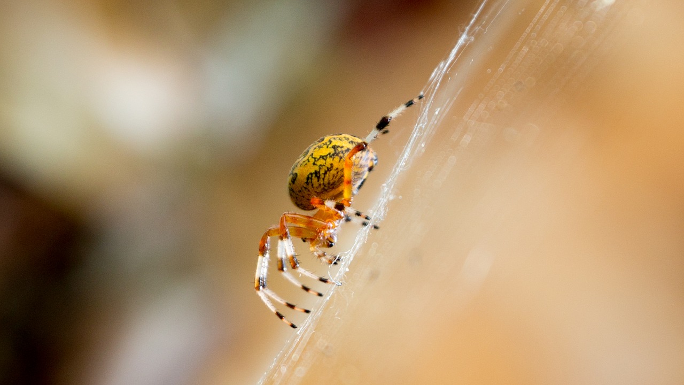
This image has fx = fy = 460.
Question: Estimate the true distance between the spot at column 612, row 119 and the spider at pixel column 330, row 202. Report lengths in centimetres. Number only.
Answer: 3.9

Question: Estimate the true distance between the spot at column 645, row 228 and the spot at column 675, row 217. Report lengths in centimetres. Number only.
Answer: 0.3

Question: So how far away from us is the spider at pixel column 330, row 202 in this picture? Report lengths in centimetres. Number only.
Answer: 5.3

Question: Depth of the spot at column 612, row 119 from the viewer? Report lengths in centimetres. Number only.
Answer: 6.1

Question: Report the depth value at the spot at column 675, row 217. Report lengths in centimetres. Number only.
Answer: 5.7

